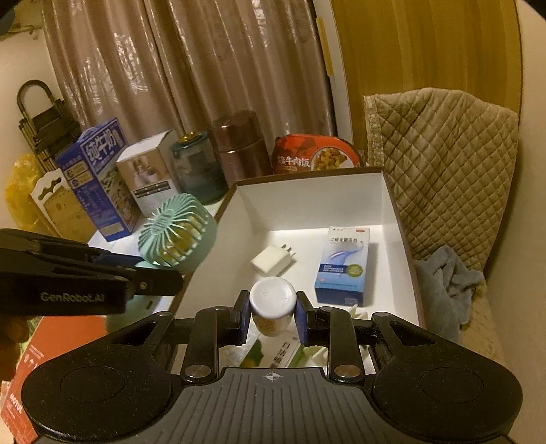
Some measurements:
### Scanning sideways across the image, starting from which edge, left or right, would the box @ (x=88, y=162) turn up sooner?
left

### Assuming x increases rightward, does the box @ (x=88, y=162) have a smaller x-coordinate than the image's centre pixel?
yes

